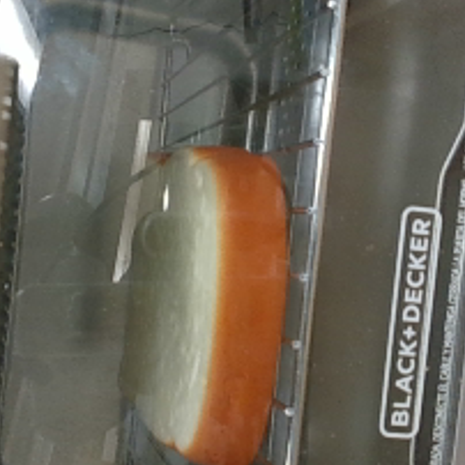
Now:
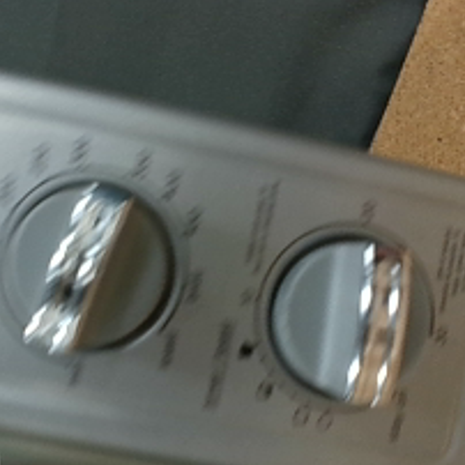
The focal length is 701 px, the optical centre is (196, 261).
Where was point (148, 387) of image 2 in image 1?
out of view
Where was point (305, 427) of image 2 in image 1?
out of view
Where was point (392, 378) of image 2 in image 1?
out of view
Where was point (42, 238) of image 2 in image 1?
out of view
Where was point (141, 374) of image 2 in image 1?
out of view
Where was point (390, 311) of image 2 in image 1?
out of view
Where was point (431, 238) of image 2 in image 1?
out of view
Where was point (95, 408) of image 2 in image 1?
out of view
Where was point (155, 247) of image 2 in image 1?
out of view
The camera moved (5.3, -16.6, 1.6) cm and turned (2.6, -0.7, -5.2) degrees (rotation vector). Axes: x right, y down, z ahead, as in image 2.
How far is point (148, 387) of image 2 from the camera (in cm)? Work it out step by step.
Match in image 1: out of view, so can't triangulate
Depth by eye ≈ 15.9 cm
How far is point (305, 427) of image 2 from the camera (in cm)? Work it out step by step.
Match in image 1: out of view, so can't triangulate
Depth by eye ≈ 16.4 cm
